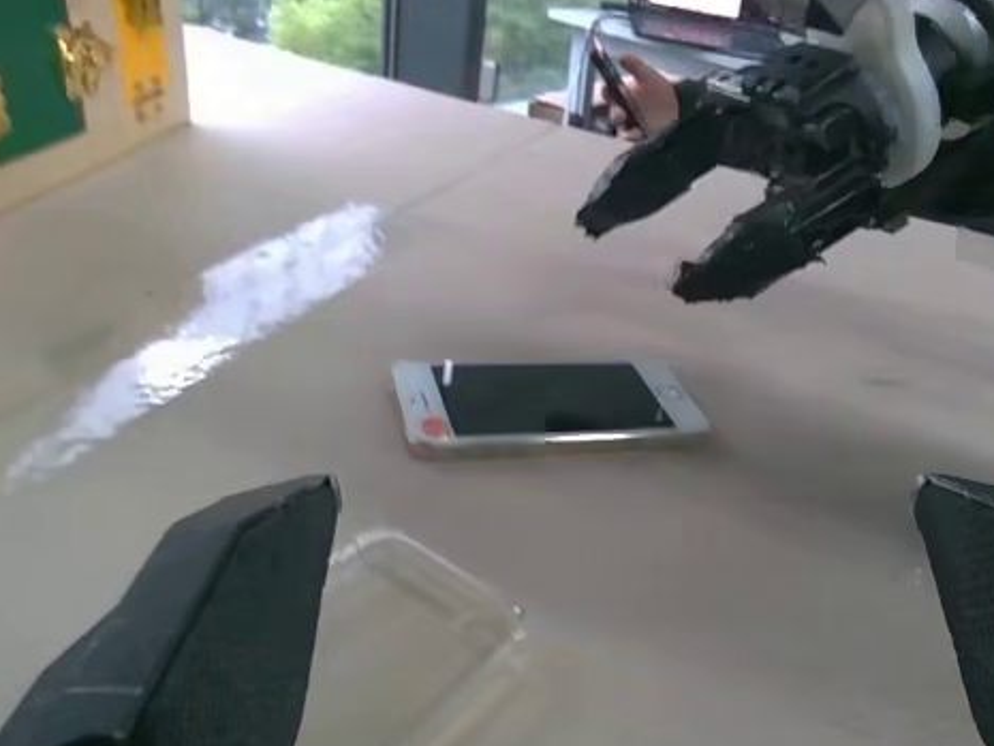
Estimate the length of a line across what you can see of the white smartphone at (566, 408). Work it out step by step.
Physical span ≈ 11.4 cm
Endpoints: (400, 408), (697, 408)
Apparent span = 697 − 400 = 297 px
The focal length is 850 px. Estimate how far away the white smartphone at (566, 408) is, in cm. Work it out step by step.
Distance from the camera = focal length × physical span / apparent span = 850 × 11.4 / 297 = 32.6 cm
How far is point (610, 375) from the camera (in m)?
0.340
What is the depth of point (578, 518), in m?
0.273
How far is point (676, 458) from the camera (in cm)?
30.7
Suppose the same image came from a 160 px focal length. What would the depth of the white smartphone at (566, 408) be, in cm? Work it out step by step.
Distance from the camera = focal length × physical span / apparent span = 160 × 11.4 / 297 = 6.1 cm
